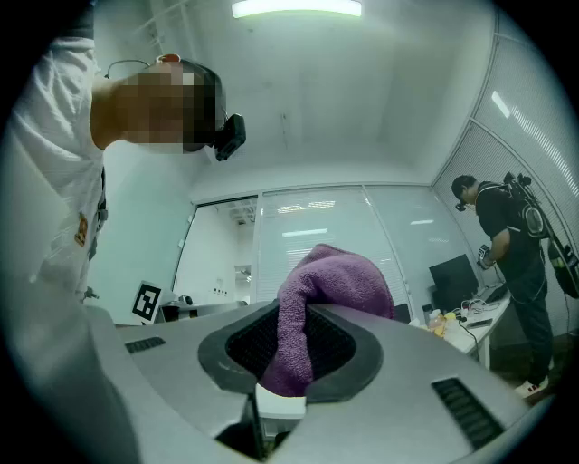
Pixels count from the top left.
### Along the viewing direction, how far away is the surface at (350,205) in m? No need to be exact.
1.5 m

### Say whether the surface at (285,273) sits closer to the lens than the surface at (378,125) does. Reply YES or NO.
YES

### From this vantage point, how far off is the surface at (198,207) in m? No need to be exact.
1.7 m

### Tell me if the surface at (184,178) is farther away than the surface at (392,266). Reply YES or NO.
YES

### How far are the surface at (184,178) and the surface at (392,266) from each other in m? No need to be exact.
2.6 m

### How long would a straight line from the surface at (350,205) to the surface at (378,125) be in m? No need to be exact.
2.3 m

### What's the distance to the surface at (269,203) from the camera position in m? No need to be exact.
1.6 m

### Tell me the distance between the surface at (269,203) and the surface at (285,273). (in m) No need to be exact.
0.8 m

